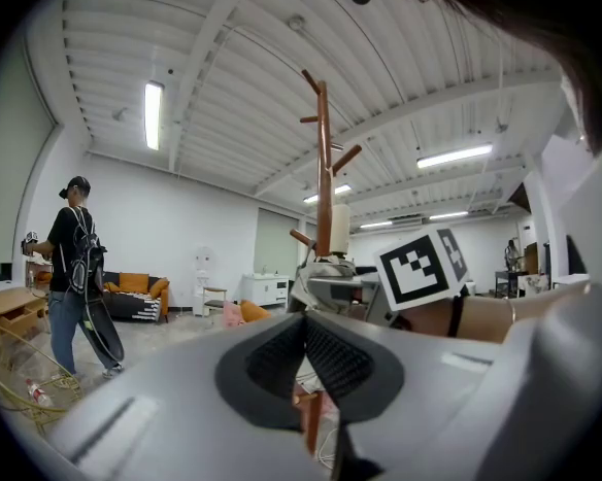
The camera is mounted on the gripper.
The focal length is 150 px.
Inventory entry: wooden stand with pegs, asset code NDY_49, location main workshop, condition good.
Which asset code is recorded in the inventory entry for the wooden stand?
The recorded asset code is NDY_49.
I'd like the distance from the camera to the coat stand at (x=324, y=162). (in feet)
1.1 feet.
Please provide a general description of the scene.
The photo shows a large indoor room with white walls, a ribbed ceiling and several bright strip lights, viewed through a wide-angle lens with gripper fingers in the foreground. A person carrying a backpack stands on the left, with a sofa further back. A brown wooden stand with pegs rises near the centre, and a cube with a black-and-white marker is visible to its right.
Estimate how far from the lens the point at (x=194, y=263) is. (in feet)
8.9 feet.
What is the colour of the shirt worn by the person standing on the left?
The shirt is black.
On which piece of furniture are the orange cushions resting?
On the sofa.
Say the depth of the point at (x=238, y=256). (in feet)
10.9 feet.
